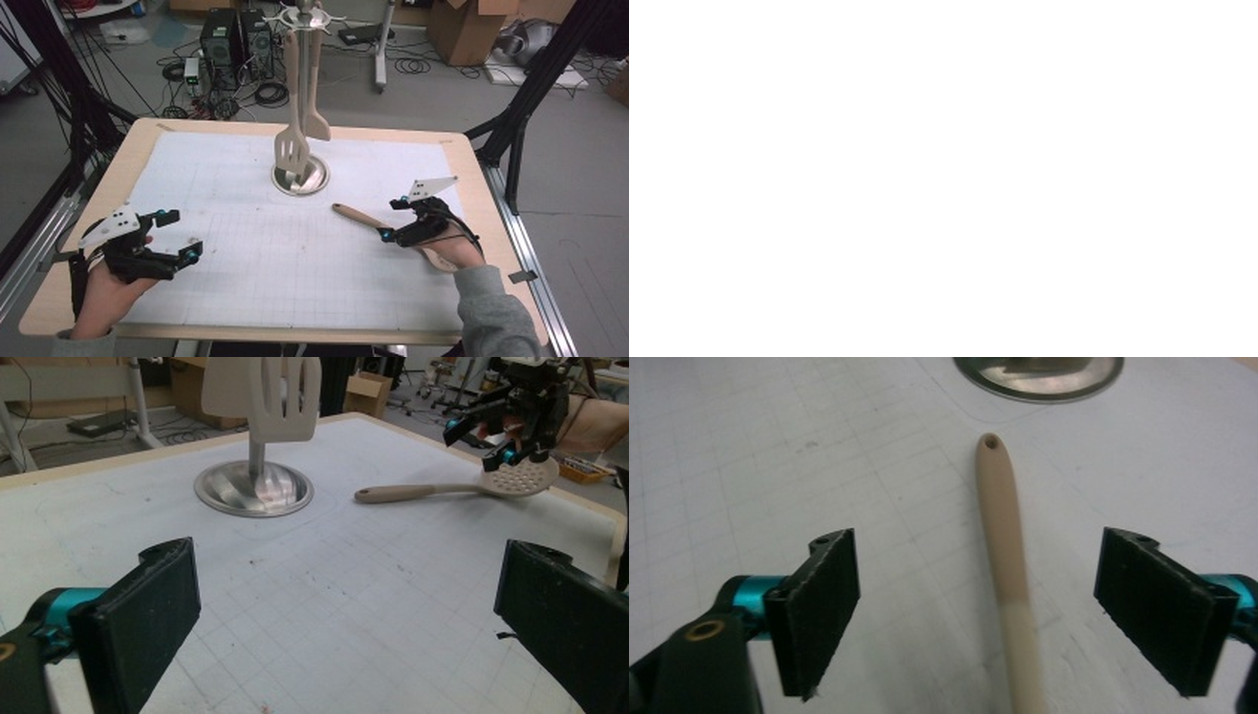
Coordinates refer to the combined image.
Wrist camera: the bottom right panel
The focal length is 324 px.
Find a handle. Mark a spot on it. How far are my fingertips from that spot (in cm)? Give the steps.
Where the fingertips would meet: at (969, 553), depth ≈ 11.2 cm
Handle: at (1005, 550), depth ≈ 17.7 cm
Forward = object depth − fingertip depth = 17.7 − 11.2 = 6.5 cm
Right of the fingertips ≈ 2.5 cm
Down from the fingertips ≈ 0.2 cm
Straight-line distance = √(forward² + right² + down²) = √(6.5² + 2.5² + 0.2²) = 7.0 cm
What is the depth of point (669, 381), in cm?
27.2
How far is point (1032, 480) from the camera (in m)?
0.21
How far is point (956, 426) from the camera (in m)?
0.23
